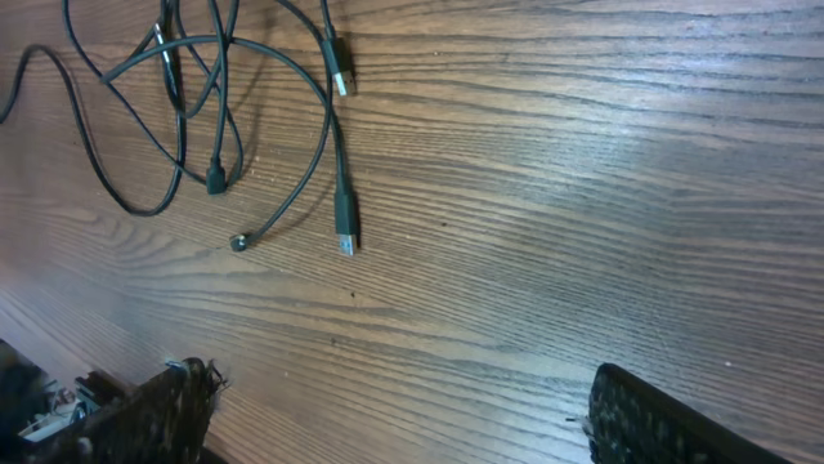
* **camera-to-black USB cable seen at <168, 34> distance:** 31.8 cm
